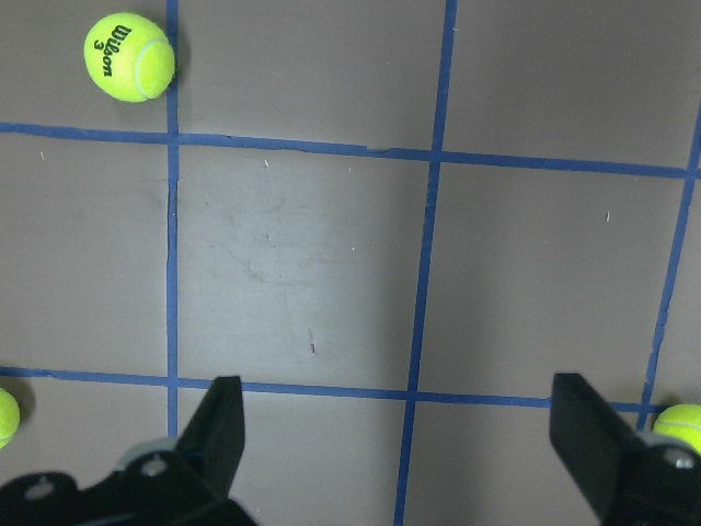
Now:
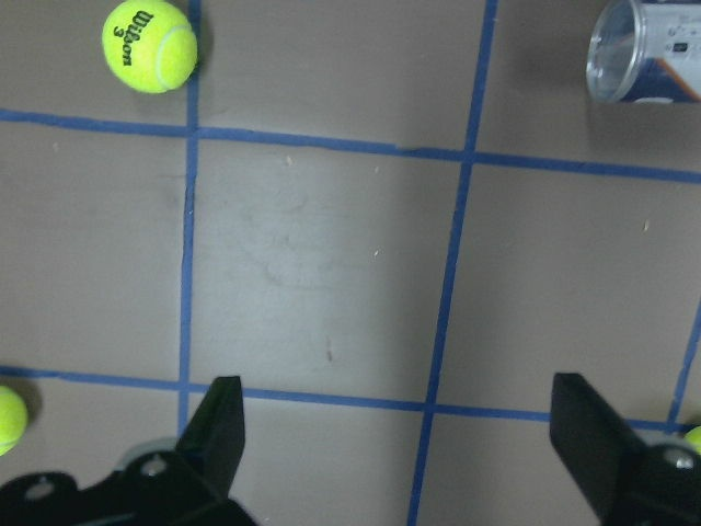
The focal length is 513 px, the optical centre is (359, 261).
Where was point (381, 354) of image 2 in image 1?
[361, 346]
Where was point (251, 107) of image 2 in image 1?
[228, 113]
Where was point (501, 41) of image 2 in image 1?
[463, 45]
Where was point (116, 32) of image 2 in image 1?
[97, 45]
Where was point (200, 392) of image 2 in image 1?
[190, 387]
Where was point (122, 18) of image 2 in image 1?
[102, 32]
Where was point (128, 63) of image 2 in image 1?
[109, 74]
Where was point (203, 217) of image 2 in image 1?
[186, 219]
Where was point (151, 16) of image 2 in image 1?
[129, 30]
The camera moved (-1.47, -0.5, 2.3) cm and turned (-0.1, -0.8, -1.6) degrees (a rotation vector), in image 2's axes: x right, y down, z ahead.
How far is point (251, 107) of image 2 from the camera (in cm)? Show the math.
In image 1: (228, 113)
Lens distortion: small
Without the rotation = (228, 113) rotated by (0.1, 0.8, 1.6) degrees = (240, 109)
Shift in x = 240 - 251 = -11 px
Pixels from centre = 240 - 359 = -119 px
Depth = (focal length * move right - pixels from centre * move ahead) / shift = (513 * (-1.47) - (-119) * 2.3) / (-11) = (-754.11 - (-273.7)) / (-11) = -480.41 / (-11) = 43.7 cm
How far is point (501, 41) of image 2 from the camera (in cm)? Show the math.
In image 1: (463, 45)
Lens distortion: small
Without the rotation = (463, 45) rotated by (0.1, 0.8, 1.6) degrees = (477, 46)
Shift in x = 477 - 501 = -24 px
Pixels from centre = 477 - 359 = 118 px
Depth = (focal length * move right - pixels from centre * move ahead) / shift = (513 * (-1.47) - 118 * 2.3) / (-24) = (-754.11 - 271.4) / (-24) = -1025.51 / (-24) = 42.7 cm
